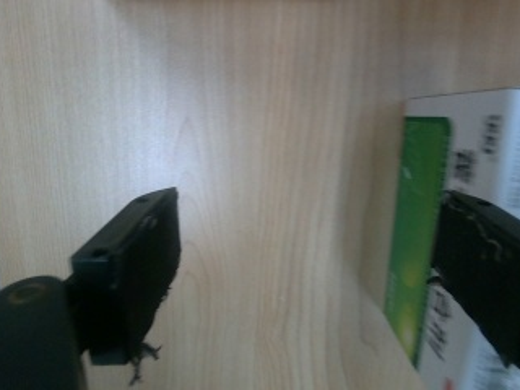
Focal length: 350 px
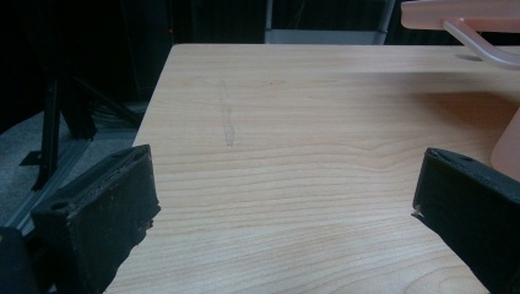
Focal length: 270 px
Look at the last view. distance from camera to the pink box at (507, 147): 202 mm
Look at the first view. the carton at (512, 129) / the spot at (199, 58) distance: 158 mm
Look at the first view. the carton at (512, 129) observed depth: 120 mm
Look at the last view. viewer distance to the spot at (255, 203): 180 mm
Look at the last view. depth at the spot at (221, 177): 200 mm
